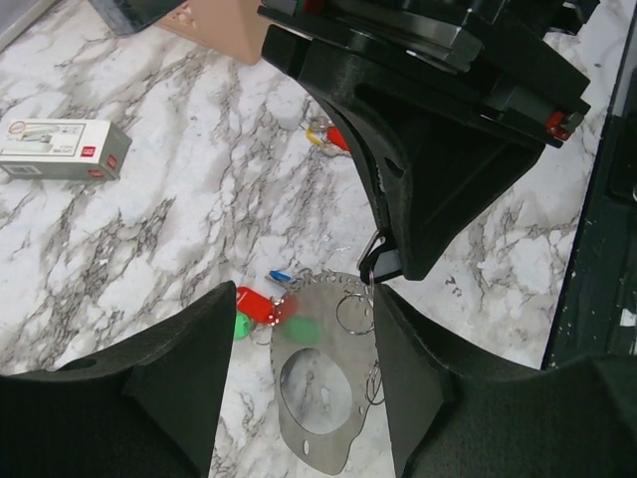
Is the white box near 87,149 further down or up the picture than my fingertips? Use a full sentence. The white box near 87,149 is further up in the picture.
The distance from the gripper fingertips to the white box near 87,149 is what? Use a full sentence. The gap between the jaw tips and the white box near 87,149 is about 34.7cm.
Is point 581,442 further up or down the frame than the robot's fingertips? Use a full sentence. Point 581,442 is further down in the frame.
